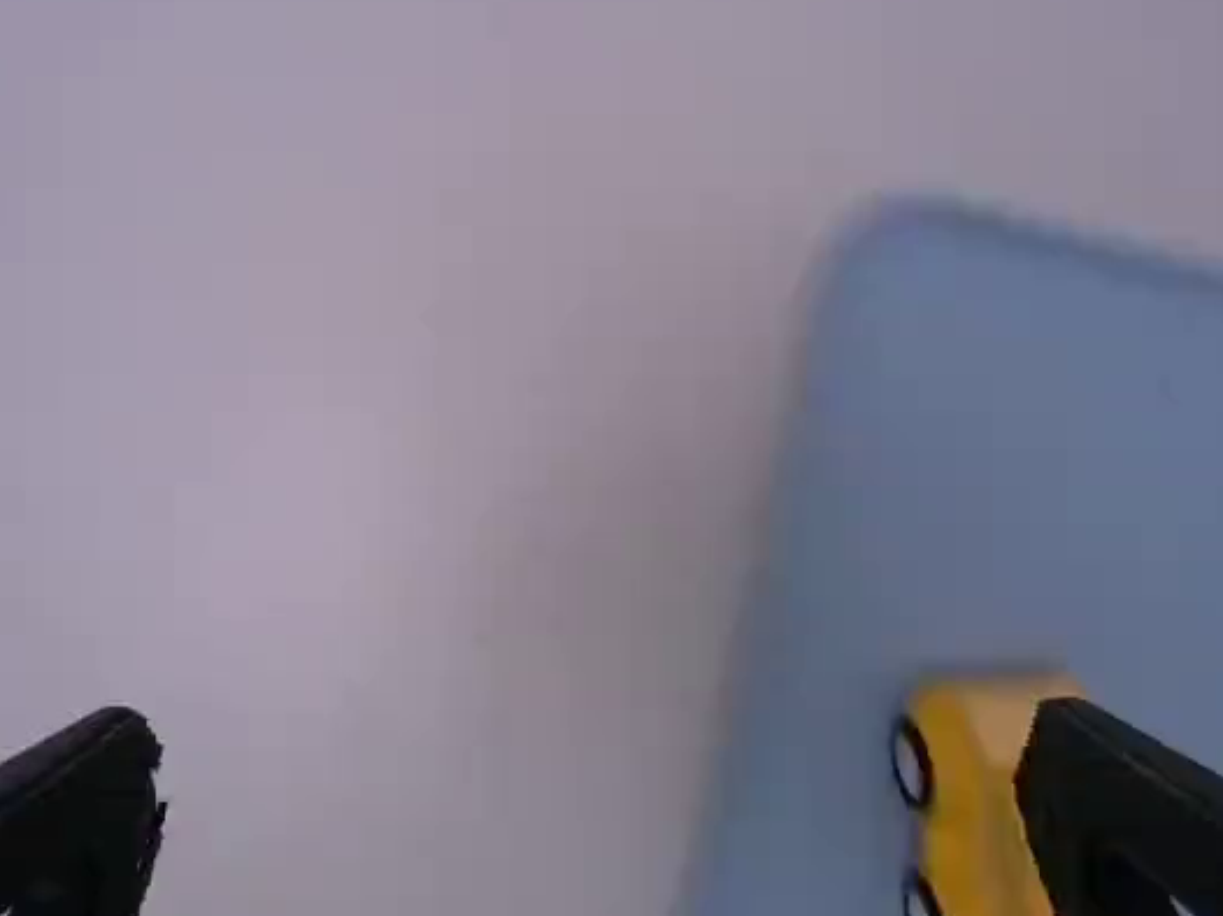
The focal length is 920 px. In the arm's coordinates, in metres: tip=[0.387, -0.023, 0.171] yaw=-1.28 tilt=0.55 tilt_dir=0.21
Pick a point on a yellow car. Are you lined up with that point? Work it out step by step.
Yellow car: pixel (980, 912)
Spot straight below the gripper: (564, 589)
Offset right in the image ≈ 0.123 m
Offset up in the image ≈ -0.095 m
Image right, in the arm's axes = (cos(yaw), sin(yaw)) = (cos(-1.28), sin(-1.28)) = (0.287, -0.958)
Image up, in the arm's axes = (-sin(yaw), cos(yaw)) = (0.958, 0.287)
Move = offset right × image right + offset up × image up = 0.123 × (0.287, -0.958) + (-0.095) × (0.958, 0.287) = (-0.056, -0.145) m
New position = tip + move = (0.387, -0.023) + (-0.056, -0.145) = (0.331, -0.168) m
Length of the move = √((-0.056)² + (-0.145)²) = 0.155 m
Lined up (within 0.02 m)? 0.155 ≥ 0.02, so no
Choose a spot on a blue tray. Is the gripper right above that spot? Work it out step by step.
Blue tray: pixel (1056, 456)
Spot straight below the gripper: (564, 589)
Offset right in the image ≈ 0.174 m
Offset up in the image ≈ 0.043 m
Image right, in the arm's axes = (cos(yaw), sin(yaw)) = (cos(-1.28), sin(-1.28)) = (0.287, -0.958)
Image up, in the arm's axes = (-sin(yaw), cos(yaw)) = (0.958, 0.287)
Move = offset right × image right + offset up × image up = 0.174 × (0.287, -0.958) + 0.043 × (0.958, 0.287) = (0.091, -0.154) m
New position = tip + move = (0.387, -0.023) + (0.091, -0.154) = (0.478, -0.177) m
Length of the move = √(0.091² + (-0.154)²) = 0.179 m
Lined up (within 0.02 m)? 0.179 ≥ 0.02, so no
